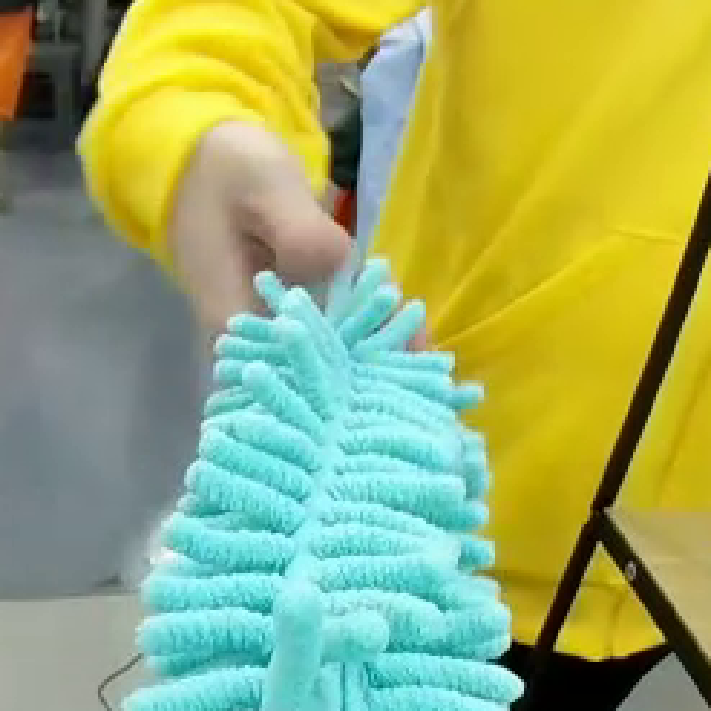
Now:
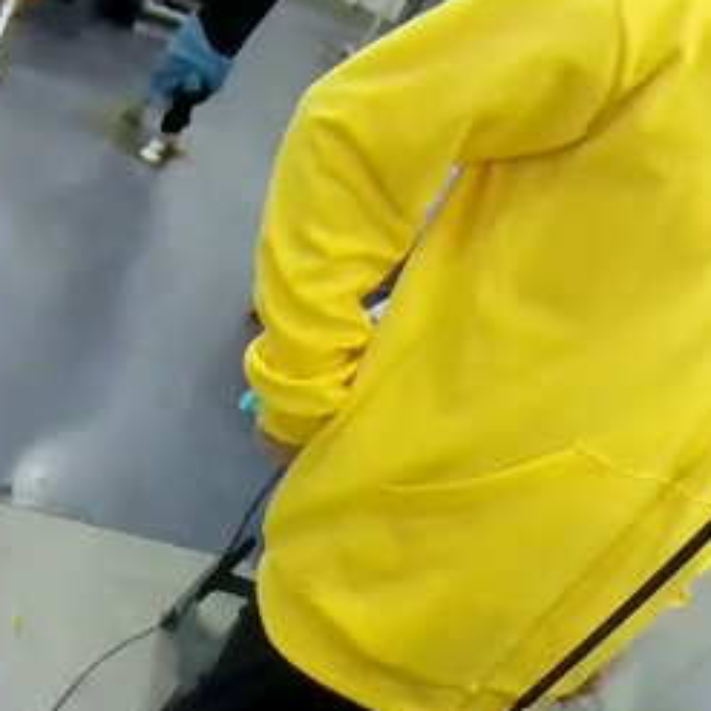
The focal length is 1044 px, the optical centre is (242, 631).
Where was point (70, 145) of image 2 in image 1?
[97, 247]
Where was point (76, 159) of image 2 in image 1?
[107, 258]
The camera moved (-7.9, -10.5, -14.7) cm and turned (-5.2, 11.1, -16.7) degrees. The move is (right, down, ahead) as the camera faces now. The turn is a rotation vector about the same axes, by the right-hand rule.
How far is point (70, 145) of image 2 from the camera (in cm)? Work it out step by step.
Match in image 1: (97, 247)
Lens distortion: too large to triangulate
Depth by eye ≈ 294.3 cm
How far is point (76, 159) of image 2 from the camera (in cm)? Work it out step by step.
Match in image 1: (107, 258)
Lens distortion: too large to triangulate
Depth by eye ≈ 290.7 cm
